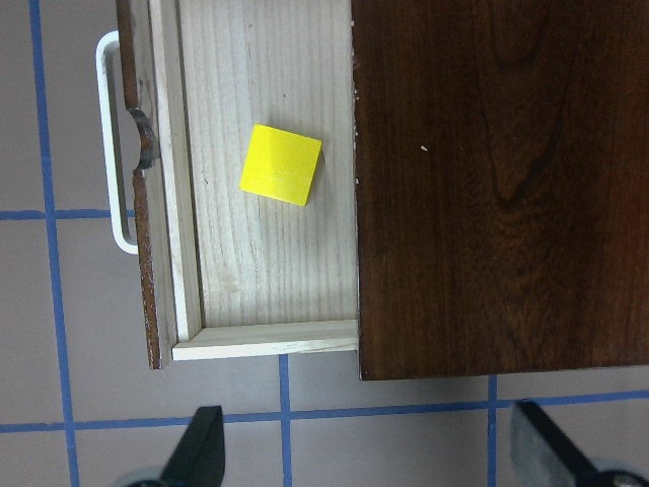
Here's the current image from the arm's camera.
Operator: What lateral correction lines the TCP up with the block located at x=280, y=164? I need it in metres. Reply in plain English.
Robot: Relative to the jaws, the side-to-side position of the block located at x=280, y=164 is 0.048 metres to the left.
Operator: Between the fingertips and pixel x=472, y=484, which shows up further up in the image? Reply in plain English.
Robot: In the image, the fingertips appear further up.
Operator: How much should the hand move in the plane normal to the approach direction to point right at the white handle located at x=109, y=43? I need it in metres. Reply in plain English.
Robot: In gripper coordinates, pointing the fingers straight at the white handle located at x=109, y=43 calls for a shift of 0.174 metres to the left and 0.184 metres up.
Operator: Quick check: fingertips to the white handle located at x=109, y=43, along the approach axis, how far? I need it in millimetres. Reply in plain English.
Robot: Depth-wise, along the approach, the white handle located at x=109, y=43 lies in front of the fingers by 205 millimetres.
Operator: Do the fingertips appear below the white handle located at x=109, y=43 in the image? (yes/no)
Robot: Yes.
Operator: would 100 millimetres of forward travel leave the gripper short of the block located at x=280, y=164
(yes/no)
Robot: Yes.
